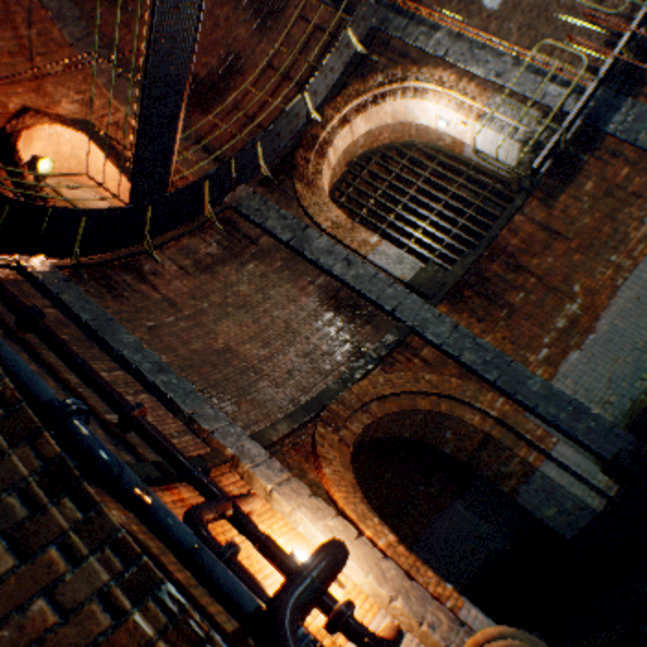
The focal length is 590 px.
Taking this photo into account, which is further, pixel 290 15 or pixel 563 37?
pixel 290 15

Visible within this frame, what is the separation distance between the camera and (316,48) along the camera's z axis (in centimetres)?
1483

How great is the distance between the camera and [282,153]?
46.6ft

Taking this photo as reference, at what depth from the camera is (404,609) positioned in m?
6.89

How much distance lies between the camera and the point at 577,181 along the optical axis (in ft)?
42.3

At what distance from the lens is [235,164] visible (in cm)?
1302

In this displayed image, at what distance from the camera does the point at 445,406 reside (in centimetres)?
1107

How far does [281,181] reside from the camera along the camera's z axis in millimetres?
13983

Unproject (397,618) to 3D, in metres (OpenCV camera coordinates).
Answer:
(0.82, 3.43, 6.91)

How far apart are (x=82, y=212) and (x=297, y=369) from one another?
15.6 ft

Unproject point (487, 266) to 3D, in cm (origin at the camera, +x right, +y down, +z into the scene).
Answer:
(324, -114, 1279)

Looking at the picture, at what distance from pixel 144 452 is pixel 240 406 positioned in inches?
108

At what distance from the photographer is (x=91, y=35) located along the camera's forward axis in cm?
1369

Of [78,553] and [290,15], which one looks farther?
[290,15]

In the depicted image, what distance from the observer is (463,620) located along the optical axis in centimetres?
750

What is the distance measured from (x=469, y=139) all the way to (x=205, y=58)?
6.72 m

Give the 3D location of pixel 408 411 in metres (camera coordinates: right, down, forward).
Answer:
(1.45, 1.61, 10.91)

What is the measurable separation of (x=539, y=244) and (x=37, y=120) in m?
11.0

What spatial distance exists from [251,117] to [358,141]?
3.21 meters

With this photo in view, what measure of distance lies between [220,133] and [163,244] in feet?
12.7

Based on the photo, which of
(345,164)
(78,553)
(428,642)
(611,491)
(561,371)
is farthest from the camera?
(345,164)

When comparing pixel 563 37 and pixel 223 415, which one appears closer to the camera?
pixel 223 415

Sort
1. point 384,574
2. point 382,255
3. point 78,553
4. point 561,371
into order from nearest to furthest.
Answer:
point 78,553, point 384,574, point 561,371, point 382,255
